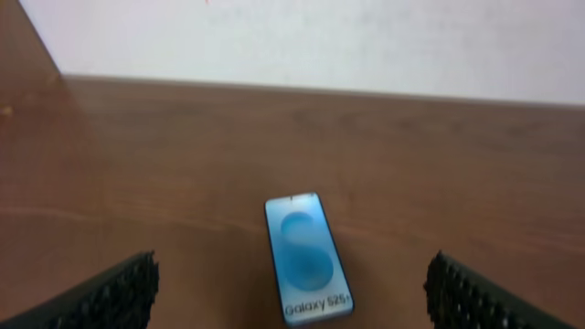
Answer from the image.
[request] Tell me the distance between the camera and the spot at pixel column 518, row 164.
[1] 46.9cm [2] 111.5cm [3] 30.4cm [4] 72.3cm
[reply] [1]
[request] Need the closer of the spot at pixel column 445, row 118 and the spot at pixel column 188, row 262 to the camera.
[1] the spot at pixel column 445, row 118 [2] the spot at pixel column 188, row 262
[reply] [2]
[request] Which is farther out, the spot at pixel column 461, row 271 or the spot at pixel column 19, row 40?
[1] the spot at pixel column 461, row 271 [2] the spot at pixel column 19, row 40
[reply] [2]
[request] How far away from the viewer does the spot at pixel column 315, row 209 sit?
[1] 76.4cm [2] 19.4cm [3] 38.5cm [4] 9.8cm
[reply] [3]
